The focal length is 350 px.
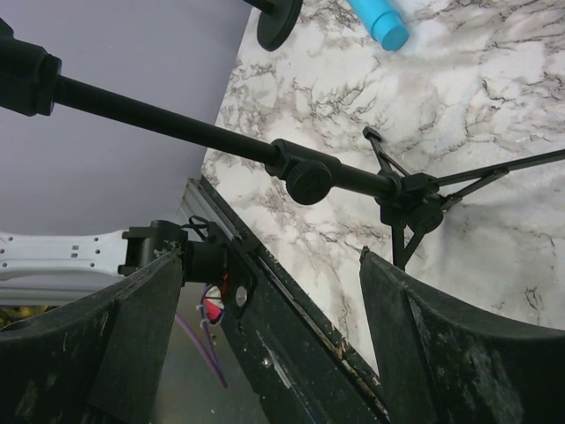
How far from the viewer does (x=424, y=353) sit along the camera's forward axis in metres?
0.081

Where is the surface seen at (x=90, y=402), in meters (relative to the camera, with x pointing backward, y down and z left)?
(-0.077, 0.042, 0.044)

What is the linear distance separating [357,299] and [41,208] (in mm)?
641

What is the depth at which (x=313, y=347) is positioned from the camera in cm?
36.1

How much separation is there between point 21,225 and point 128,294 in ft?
2.373

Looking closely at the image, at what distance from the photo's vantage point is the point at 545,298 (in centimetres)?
20.3

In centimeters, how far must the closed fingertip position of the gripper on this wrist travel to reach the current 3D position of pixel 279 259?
29.1

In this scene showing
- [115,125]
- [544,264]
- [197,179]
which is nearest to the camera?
[544,264]

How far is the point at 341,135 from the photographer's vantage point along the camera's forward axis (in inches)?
14.92

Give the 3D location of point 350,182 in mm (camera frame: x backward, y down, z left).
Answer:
(-192, -17, -36)

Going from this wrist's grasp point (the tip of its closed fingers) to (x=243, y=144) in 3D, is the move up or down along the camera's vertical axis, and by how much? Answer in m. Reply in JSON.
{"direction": "up", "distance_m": 0.052}

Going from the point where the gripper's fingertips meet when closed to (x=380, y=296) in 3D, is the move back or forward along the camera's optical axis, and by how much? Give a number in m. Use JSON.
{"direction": "back", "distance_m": 0.034}

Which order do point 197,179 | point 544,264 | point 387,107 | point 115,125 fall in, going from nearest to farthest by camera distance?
point 544,264
point 387,107
point 115,125
point 197,179

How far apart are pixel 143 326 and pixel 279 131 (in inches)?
16.29

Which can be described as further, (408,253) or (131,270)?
(131,270)

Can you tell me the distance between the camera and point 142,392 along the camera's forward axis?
105mm

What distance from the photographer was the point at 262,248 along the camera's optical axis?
0.478 m

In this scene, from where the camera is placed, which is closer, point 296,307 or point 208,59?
point 296,307

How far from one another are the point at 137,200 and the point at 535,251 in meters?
0.709

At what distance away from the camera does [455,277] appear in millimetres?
249

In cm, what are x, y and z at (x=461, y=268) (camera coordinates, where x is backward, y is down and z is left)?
(-24.7, 3.9, -12.7)

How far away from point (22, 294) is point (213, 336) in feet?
1.318

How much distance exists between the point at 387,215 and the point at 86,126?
2.042 ft

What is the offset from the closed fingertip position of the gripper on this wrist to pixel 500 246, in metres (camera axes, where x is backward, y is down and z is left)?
(-0.079, 0.002, -0.150)

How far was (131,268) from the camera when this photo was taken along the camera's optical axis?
0.446 m

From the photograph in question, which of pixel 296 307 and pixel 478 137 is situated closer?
pixel 478 137

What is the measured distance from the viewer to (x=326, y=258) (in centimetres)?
36.6
